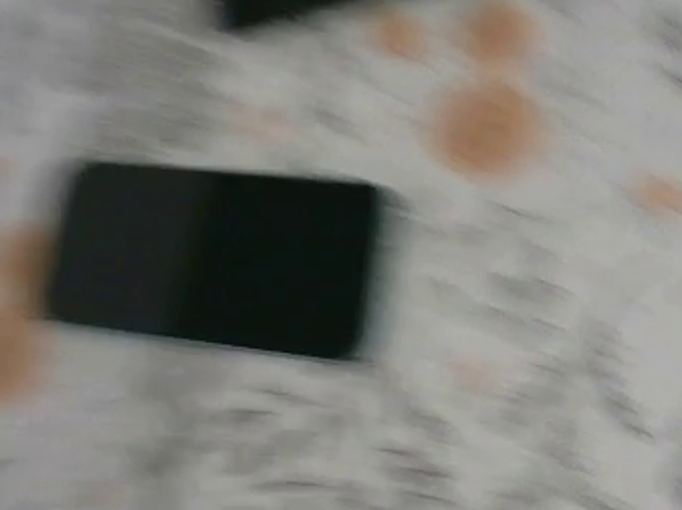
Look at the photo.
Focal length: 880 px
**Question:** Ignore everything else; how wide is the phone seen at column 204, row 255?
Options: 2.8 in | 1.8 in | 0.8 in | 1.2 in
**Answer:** 2.8 in

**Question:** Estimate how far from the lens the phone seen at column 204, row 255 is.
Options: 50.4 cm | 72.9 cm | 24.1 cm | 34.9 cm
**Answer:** 34.9 cm

